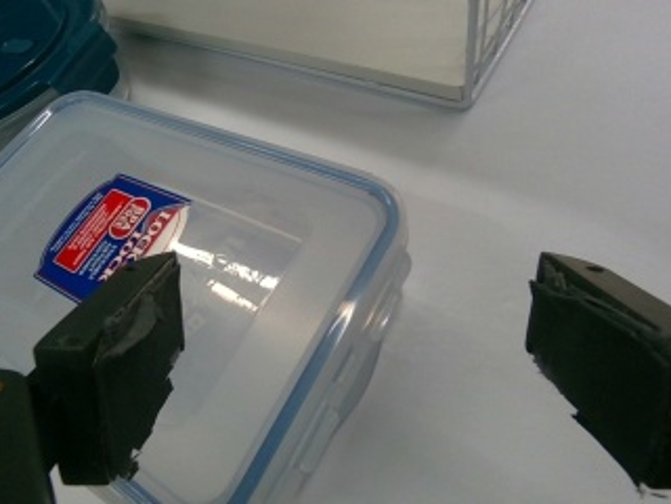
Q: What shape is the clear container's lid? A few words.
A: Rectangular with rounded corners
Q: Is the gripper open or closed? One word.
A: Open
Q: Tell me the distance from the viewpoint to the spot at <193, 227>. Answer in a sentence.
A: The spot at <193, 227> has a depth from the camera of 15.8 centimetres.
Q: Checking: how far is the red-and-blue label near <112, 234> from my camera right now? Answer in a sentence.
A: Along the camera's viewing axis, the red-and-blue label near <112, 234> is 16.3 centimetres out.
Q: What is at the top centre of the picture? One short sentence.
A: It is a wire-framed basket or rack with a pale panel.
